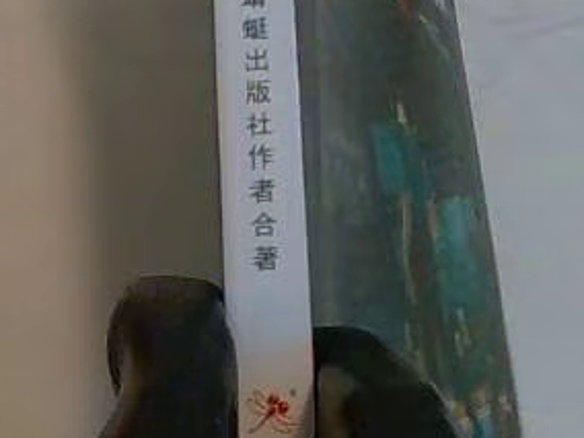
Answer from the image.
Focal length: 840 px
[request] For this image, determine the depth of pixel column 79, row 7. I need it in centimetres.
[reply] approximately 25.0 centimetres
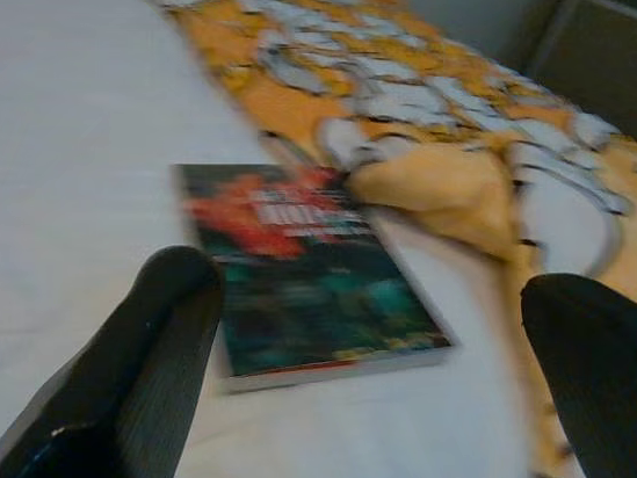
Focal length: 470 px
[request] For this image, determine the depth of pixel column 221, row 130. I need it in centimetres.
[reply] approximately 44.8 centimetres
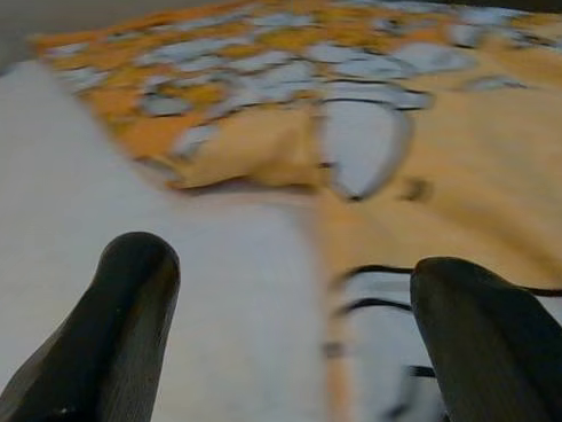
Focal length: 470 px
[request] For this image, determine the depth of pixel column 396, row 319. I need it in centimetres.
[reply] approximately 30.2 centimetres
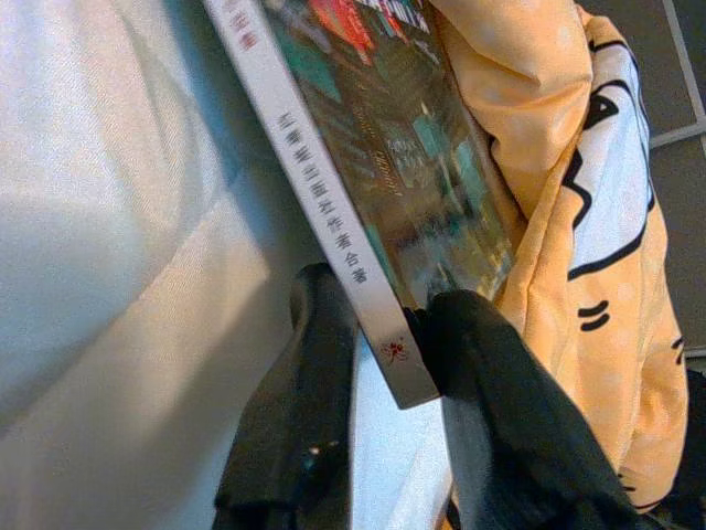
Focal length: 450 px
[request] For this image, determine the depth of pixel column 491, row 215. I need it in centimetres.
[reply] approximately 22.2 centimetres
